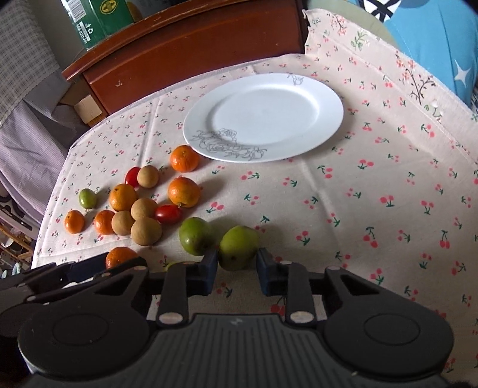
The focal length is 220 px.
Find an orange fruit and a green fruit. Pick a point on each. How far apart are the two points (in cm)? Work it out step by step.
Orange fruit: pixel (185, 159), depth ≈ 23.6 cm
Green fruit: pixel (239, 244), depth ≈ 14.2 cm
Offset across the image ≈ 9.4 cm
Depth offset = 23.6 − 14.2 = 9.4 cm
Total distance = √(offset across the image² + depth offset²) = √(9.4² + 9.4²) = 13.3 cm
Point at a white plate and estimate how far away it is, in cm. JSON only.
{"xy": [264, 117], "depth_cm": 26.4}
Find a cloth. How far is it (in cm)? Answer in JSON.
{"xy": [381, 202], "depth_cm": 16.5}
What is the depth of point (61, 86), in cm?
45.4
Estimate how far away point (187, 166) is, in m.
0.240
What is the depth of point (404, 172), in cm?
17.2
